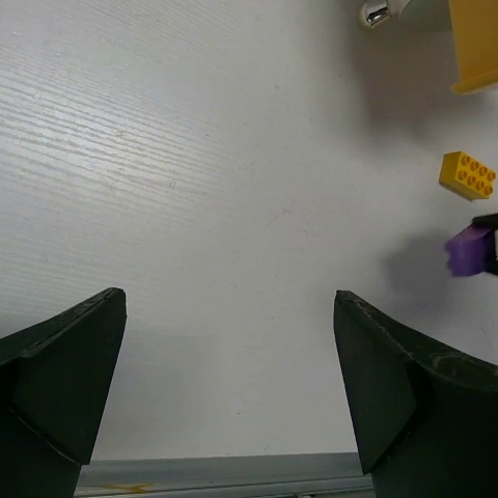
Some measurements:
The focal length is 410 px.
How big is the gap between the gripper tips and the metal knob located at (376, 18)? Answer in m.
That's about 0.332 m.
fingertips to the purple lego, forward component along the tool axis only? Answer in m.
0.129 m more.
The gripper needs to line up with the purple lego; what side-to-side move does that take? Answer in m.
About 0.192 m to the right.
